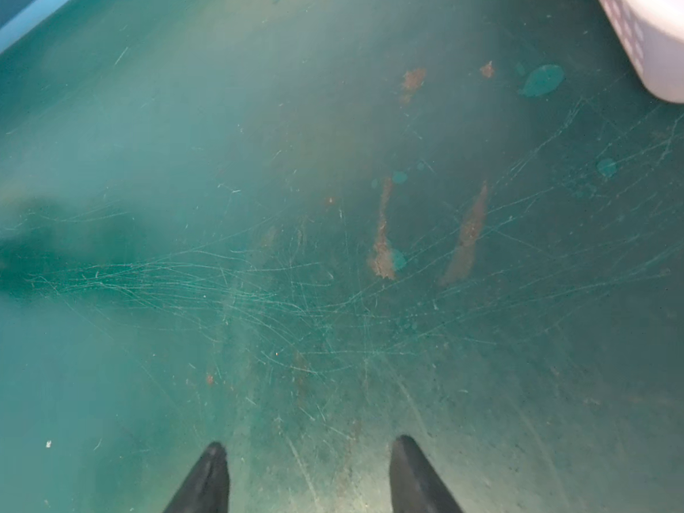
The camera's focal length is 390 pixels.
Need depth of point (x=548, y=29) from the camera.
A) 38 inches
B) 9 inches
C) 80 inches
D) 18 inches
-> B)
Need depth of point (x=135, y=54) from the camera.
A) 52 inches
B) 14 inches
C) 102 inches
D) 27 inches
-> B)
Need depth of point (x=238, y=94) from the camera.
A) 11 inches
B) 6 inches
C) 3 inches
-> A)
Need depth of point (x=284, y=266) from the camera.
A) 10 inches
B) 19 inches
C) 36 inches
-> A)
Need depth of point (x=560, y=64) from the camera.
A) 8 inches
B) 14 inches
-> A)
Need depth of point (x=198, y=152) from the camera.
A) 11 inches
B) 1 inch
C) 3 inches
D) 6 inches
-> A)
